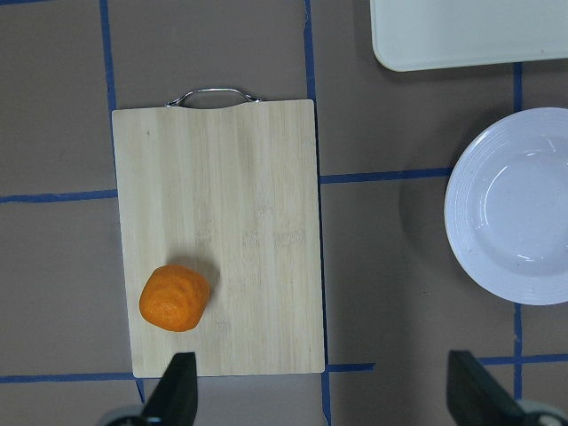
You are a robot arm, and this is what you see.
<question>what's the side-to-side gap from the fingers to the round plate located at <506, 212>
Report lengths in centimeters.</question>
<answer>right: 24.9</answer>
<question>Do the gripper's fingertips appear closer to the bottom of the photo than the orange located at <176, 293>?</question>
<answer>yes</answer>
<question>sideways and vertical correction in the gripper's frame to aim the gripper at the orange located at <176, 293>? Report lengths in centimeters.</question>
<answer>left: 13.2 / down: 5.7</answer>
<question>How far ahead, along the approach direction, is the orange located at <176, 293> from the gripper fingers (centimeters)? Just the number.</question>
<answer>27.1</answer>
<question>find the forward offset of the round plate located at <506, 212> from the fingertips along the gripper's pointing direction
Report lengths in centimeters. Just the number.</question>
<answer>34.0</answer>
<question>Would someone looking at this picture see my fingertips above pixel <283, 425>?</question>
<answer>yes</answer>
